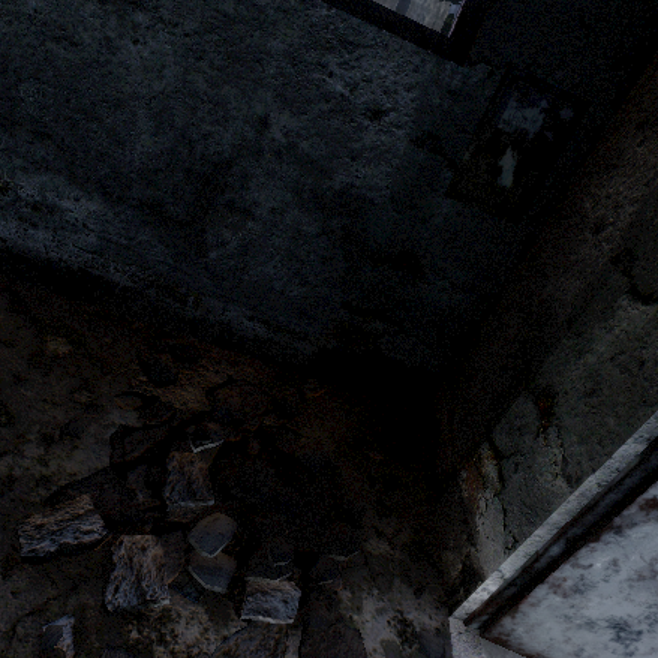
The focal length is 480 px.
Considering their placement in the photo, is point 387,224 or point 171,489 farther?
point 387,224

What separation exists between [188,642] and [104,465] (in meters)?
1.13

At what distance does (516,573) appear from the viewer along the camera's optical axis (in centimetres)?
254

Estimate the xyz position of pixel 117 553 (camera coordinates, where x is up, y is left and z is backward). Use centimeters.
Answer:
(-113, 106, -245)

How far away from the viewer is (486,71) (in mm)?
2868

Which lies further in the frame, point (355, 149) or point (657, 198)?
point (355, 149)

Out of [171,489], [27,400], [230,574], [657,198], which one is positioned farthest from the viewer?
[27,400]

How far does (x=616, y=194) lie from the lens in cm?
264

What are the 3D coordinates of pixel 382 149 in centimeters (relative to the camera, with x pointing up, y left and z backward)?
(118, -36, -316)

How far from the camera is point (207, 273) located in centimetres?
377

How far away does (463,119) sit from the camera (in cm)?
302

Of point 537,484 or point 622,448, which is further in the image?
point 537,484

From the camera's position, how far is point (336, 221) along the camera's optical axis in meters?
3.45

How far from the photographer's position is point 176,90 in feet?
10.1

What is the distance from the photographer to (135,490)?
2.85m

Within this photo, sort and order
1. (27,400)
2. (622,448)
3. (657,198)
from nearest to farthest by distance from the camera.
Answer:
(622,448) → (657,198) → (27,400)

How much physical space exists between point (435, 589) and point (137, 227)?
3.24 metres

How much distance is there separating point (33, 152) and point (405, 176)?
8.30ft

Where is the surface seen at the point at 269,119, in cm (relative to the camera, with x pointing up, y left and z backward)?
(135, 38, -313)

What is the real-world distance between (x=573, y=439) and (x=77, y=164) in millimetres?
3551

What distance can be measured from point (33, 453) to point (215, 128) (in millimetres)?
2268

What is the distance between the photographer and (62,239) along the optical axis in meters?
3.72

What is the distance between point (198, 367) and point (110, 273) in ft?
3.29
